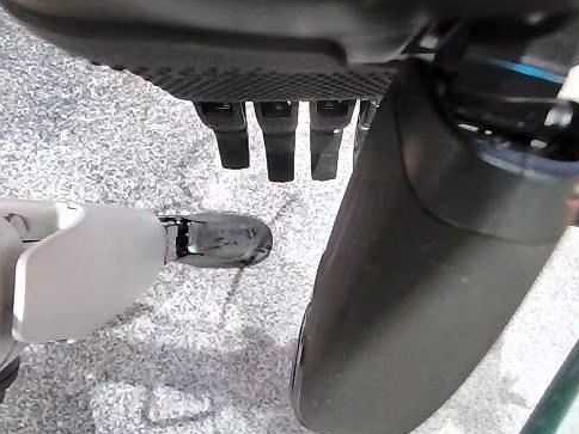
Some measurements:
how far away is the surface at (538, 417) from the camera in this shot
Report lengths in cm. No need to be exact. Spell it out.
Fourteen centimetres.
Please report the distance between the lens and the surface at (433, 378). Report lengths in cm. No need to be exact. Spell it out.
Seven centimetres.
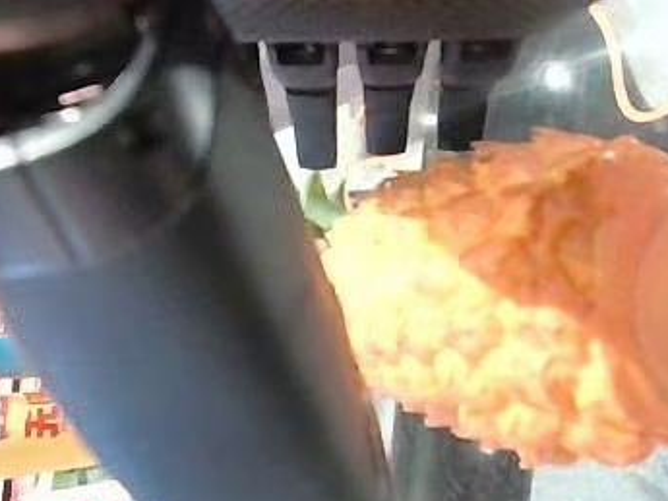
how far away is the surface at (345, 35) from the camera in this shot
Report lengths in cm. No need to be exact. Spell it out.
Nine centimetres.
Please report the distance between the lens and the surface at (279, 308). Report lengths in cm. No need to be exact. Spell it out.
Seven centimetres.
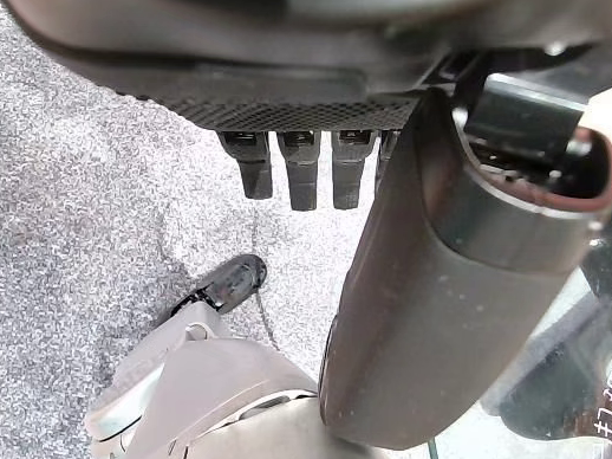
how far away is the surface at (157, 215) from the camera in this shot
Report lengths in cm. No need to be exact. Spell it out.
Fifty-nine centimetres.
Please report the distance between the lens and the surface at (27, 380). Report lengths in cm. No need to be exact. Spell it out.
Fifty-one centimetres.
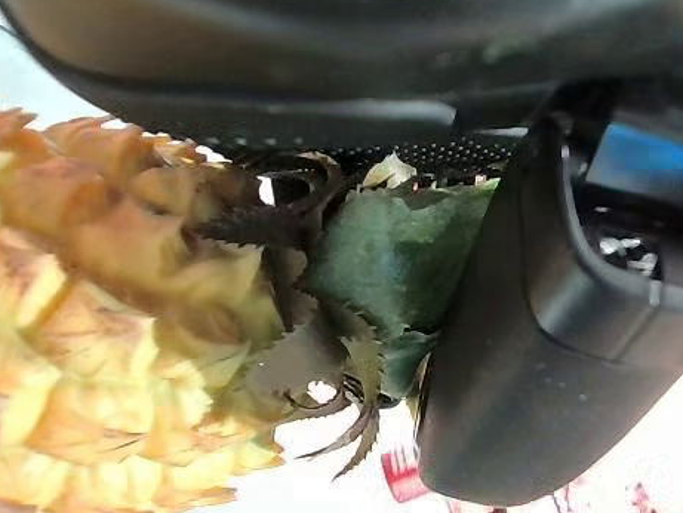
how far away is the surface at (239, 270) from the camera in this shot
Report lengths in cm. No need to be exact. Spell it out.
Nine centimetres.
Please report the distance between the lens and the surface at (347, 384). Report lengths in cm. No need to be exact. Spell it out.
Nine centimetres.
